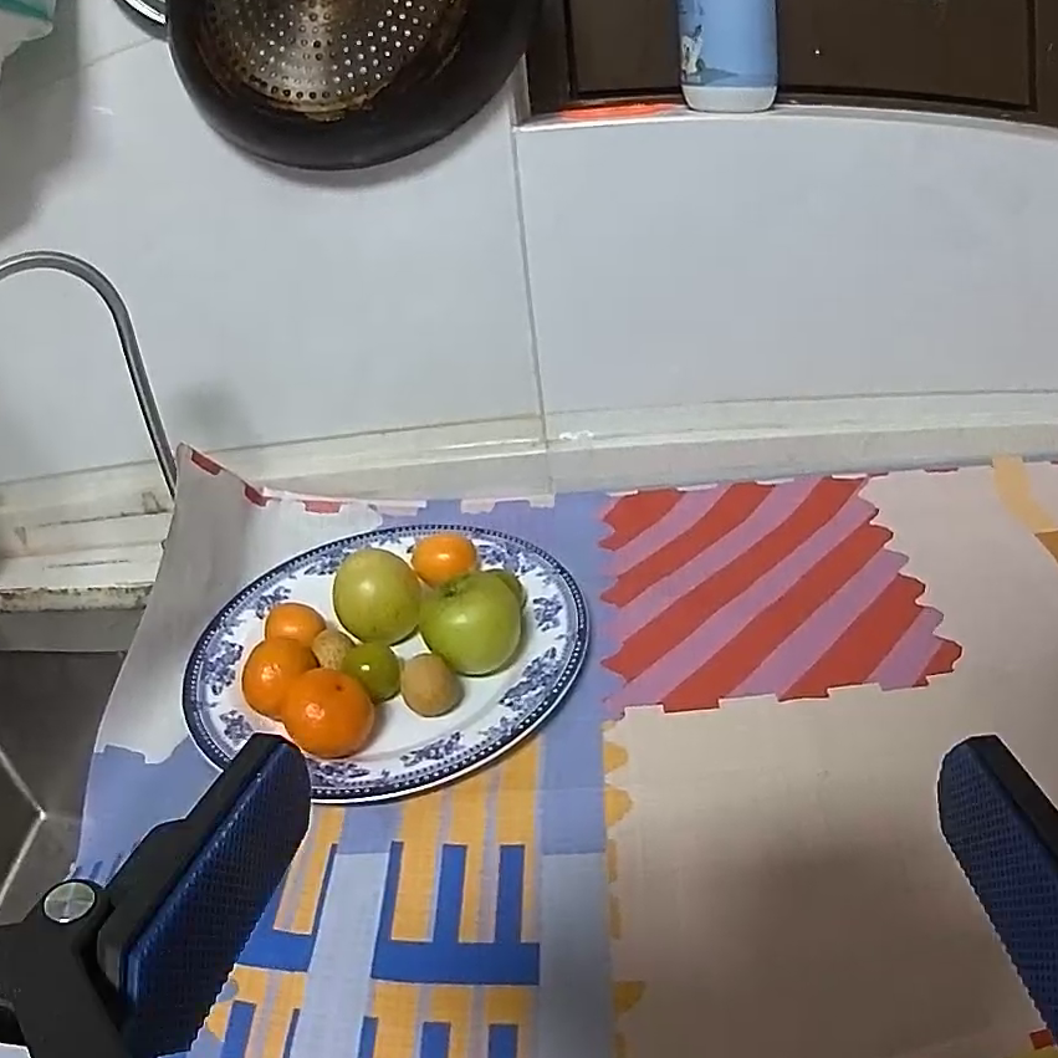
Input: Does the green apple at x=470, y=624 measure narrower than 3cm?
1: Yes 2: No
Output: 2
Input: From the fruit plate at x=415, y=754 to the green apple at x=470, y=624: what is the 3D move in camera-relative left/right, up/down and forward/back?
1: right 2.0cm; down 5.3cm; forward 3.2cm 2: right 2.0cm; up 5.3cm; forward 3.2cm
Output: 2
